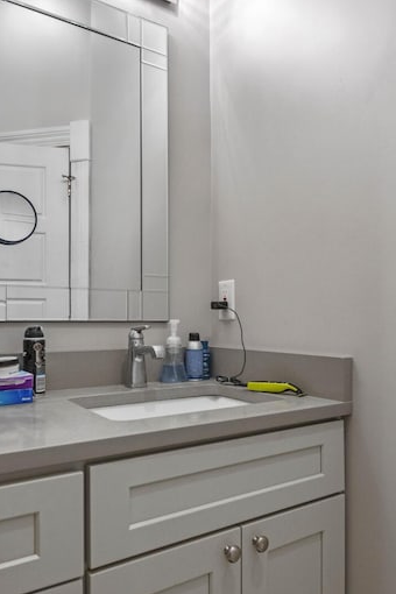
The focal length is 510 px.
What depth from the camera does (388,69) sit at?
115 centimetres

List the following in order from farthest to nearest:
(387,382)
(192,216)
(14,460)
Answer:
(192,216), (387,382), (14,460)

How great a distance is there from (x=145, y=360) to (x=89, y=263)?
0.31 meters

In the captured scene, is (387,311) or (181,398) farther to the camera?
(181,398)

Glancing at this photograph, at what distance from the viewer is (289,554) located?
3.41ft

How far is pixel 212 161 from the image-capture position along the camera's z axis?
1.75 meters

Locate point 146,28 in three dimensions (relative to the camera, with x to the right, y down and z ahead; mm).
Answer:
(-156, -802, 1621)

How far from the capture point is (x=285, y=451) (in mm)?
1055

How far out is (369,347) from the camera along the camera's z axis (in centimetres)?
115

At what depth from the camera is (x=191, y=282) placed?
5.43ft

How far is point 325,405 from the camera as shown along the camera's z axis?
3.67ft

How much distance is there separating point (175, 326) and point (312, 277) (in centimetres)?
44

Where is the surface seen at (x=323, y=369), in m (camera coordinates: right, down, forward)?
(0.30, 0.18, 1.22)

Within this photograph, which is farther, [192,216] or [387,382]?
[192,216]

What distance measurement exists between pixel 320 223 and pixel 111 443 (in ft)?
2.60

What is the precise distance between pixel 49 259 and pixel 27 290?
10 centimetres

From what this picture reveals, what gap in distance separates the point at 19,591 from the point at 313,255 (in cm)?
98

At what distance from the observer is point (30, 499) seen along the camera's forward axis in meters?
0.73

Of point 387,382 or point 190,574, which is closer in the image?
point 190,574

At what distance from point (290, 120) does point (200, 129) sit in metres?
0.40

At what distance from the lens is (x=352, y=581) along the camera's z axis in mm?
1134

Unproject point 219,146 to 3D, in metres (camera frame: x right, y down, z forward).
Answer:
(0.07, -0.48, 1.71)

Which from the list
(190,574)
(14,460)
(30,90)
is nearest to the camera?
(14,460)
